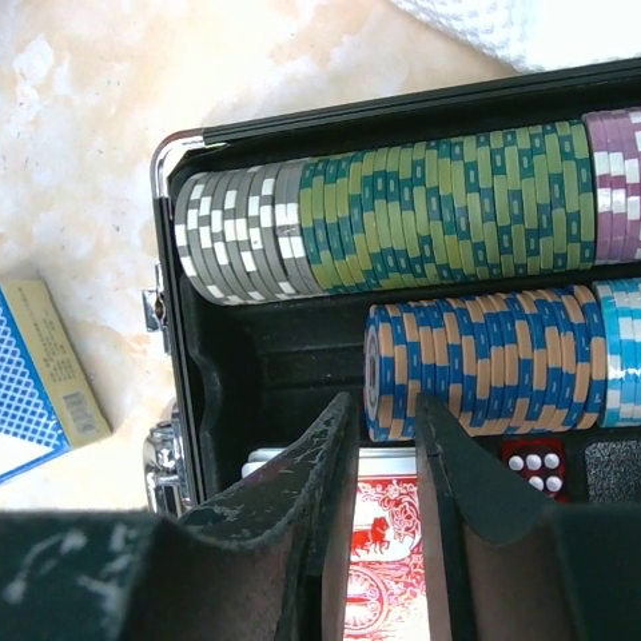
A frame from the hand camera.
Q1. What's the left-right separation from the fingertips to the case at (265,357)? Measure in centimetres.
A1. 4.3 cm to the left

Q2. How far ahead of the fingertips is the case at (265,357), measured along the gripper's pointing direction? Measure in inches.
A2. 1.4 in

